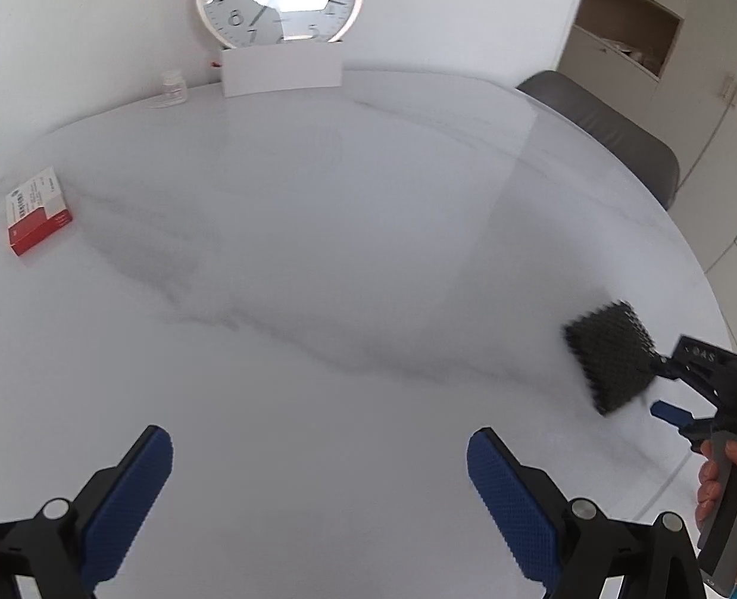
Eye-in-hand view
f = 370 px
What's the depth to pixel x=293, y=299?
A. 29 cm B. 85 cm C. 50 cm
A. 29 cm
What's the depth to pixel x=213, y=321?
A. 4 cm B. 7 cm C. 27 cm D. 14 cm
C. 27 cm
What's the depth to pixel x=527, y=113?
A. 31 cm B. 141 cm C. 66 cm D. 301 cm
C. 66 cm
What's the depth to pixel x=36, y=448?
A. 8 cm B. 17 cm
B. 17 cm
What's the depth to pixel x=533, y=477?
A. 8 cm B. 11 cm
A. 8 cm
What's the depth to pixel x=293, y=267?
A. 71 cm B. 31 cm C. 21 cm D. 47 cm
B. 31 cm
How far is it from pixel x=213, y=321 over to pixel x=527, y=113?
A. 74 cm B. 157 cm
A. 74 cm
